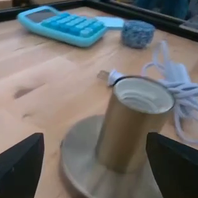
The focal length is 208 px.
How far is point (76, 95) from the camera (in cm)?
25.6
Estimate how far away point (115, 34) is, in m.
0.46
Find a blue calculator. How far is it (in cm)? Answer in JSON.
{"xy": [60, 23], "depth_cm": 38.6}
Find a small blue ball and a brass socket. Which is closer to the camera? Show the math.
Small blue ball: at (136, 33), depth ≈ 38.3 cm
Brass socket: at (135, 122), depth ≈ 12.9 cm
Depths: 12.9 < 38.3
Closer to the camera: brass socket
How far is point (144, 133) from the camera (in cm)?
13.3
